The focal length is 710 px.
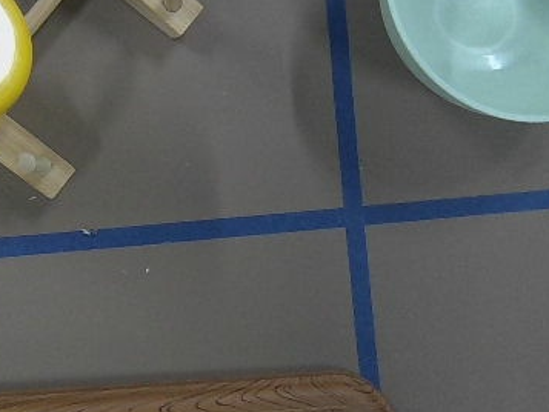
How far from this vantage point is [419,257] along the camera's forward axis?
0.378 meters

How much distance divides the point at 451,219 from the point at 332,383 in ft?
0.341

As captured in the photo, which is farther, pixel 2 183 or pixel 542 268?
pixel 542 268

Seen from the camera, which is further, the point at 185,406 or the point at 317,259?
the point at 317,259

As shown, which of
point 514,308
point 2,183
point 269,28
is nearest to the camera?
point 2,183

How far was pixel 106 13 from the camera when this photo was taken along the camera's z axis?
1.142 ft

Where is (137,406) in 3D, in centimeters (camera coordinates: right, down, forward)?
(-6.5, 9.6, 34.2)

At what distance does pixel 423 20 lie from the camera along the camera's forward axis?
361mm

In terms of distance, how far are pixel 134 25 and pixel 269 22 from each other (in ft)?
0.227

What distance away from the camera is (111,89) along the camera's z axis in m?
0.349

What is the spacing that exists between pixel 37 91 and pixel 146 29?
63 mm

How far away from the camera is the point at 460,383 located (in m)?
0.383

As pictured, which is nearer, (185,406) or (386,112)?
(185,406)

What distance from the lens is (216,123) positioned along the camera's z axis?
35.9 centimetres

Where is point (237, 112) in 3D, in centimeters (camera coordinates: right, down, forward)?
(-1.9, -4.7, 36.1)

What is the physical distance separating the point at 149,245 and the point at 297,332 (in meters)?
0.087

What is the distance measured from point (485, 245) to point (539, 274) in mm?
32

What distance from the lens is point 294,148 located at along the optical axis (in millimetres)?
366

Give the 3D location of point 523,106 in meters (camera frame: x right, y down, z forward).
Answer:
(0.113, -0.046, 0.339)

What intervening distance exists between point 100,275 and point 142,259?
0.87 inches

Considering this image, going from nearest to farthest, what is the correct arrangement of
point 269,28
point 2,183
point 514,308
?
point 2,183 < point 269,28 < point 514,308

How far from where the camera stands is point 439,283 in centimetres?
38.0

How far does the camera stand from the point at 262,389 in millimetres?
354
